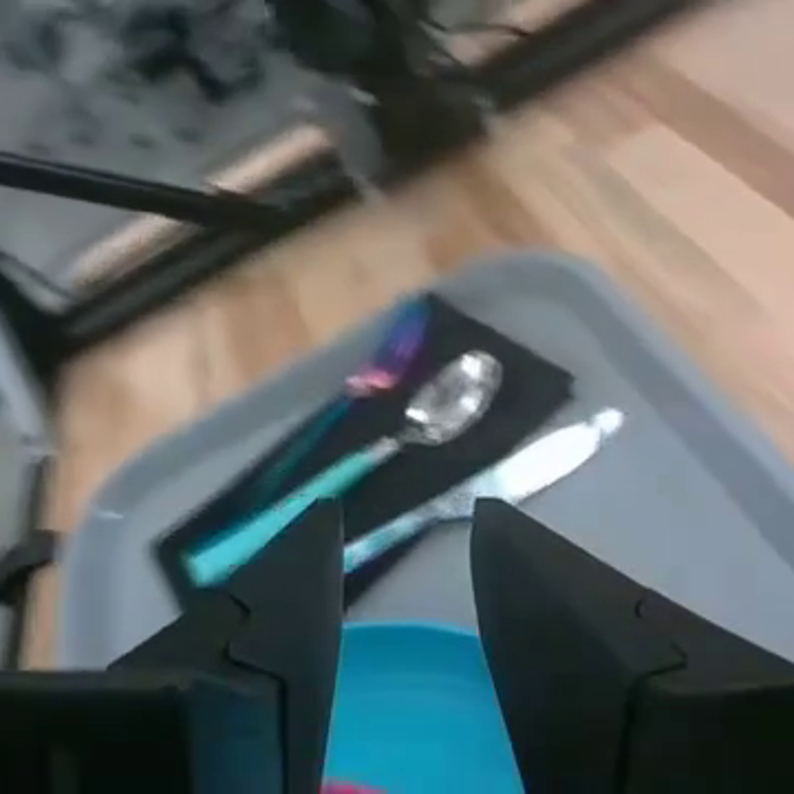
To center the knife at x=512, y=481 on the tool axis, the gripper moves 3 in right and 4 in down.
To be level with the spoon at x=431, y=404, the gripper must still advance 11 in.
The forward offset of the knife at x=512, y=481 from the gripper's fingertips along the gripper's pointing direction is 8 in.
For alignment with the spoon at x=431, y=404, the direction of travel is right.
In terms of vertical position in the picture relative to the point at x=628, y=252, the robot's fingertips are further down.
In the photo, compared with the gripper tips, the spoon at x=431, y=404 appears higher.
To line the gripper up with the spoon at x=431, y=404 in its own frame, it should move 2 in right and 3 in down.
